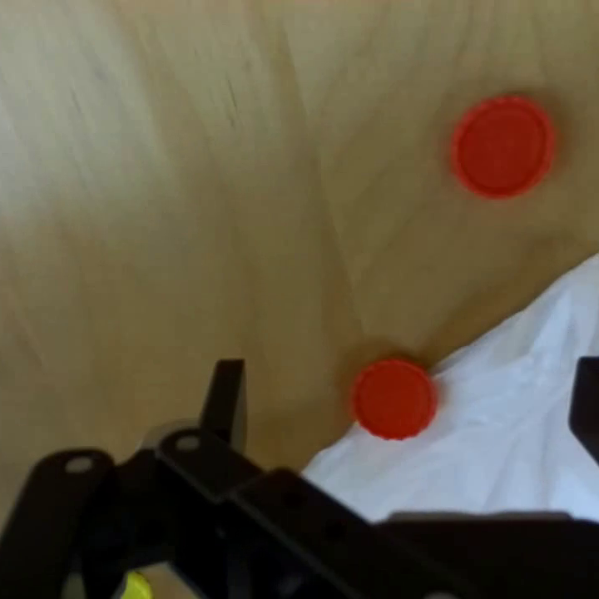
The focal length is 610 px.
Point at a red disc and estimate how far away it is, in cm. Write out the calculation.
Position in the image: (393, 398)
Edge pixels: (349, 398), (438, 398)
Span in pixels = 438 − 349 = 89 px
Actual span ≈ 3.2 cm
Distance = focal length × actual span / span in pixels = 610 × 3.2 / 89 = 21.9 cm
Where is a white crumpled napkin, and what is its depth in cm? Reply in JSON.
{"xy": [536, 440], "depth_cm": 23.7}
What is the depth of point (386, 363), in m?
0.22
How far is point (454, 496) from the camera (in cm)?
25.0
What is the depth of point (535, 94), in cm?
19.2
